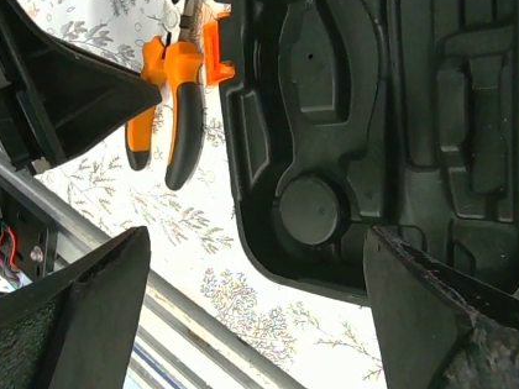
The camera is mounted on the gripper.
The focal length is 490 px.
> Should a hand pushing the handle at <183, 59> toward the gripper rest on its right side, camera's view?
no
> If the black case at <433, 36> were pushed a little toward the left edge of the frame, would it get farther from the centre?
no
> With x growing to the right, is centre_x minus the black case at <433, 36>'s x greater than zero?
no
